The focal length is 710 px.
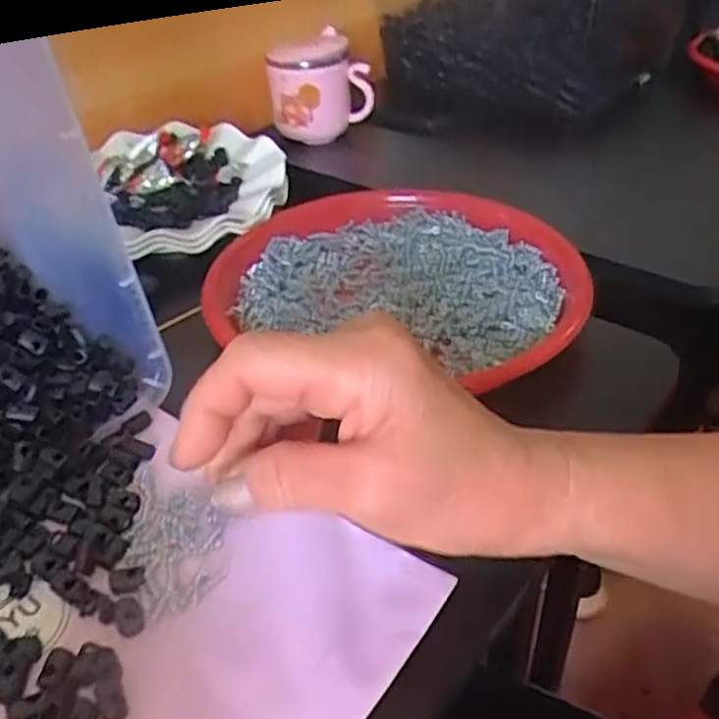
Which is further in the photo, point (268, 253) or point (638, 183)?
point (638, 183)

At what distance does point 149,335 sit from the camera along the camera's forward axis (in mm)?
389

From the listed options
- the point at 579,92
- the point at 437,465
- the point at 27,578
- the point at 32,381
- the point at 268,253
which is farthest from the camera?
the point at 579,92

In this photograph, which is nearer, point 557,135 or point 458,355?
point 458,355

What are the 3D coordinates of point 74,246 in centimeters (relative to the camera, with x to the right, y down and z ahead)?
(-15.1, -6.0, 37.6)

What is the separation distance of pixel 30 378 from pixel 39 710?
17.7 cm

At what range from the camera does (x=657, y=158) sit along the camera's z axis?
806 millimetres

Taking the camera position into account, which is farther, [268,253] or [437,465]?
[268,253]

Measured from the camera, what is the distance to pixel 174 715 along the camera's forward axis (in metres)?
0.26

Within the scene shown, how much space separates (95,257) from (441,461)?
0.24 m

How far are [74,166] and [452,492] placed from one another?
0.797 feet

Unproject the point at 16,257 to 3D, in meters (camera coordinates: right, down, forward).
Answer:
(-0.195, -0.058, 0.403)

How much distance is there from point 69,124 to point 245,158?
0.920 ft

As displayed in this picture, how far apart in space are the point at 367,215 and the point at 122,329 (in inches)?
8.68

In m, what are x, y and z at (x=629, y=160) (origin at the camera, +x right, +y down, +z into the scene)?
(0.312, -0.230, 0.819)

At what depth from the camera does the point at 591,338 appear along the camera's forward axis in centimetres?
46.0

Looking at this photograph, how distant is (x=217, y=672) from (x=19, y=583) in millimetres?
101

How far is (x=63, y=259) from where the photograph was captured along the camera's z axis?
15.24 inches

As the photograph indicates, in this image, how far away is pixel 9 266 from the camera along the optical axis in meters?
0.40

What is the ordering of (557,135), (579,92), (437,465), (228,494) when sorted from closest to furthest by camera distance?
(437,465), (228,494), (579,92), (557,135)

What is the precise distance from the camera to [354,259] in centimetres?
51.2

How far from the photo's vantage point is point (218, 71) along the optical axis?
26.62 inches

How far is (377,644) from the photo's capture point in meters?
0.28
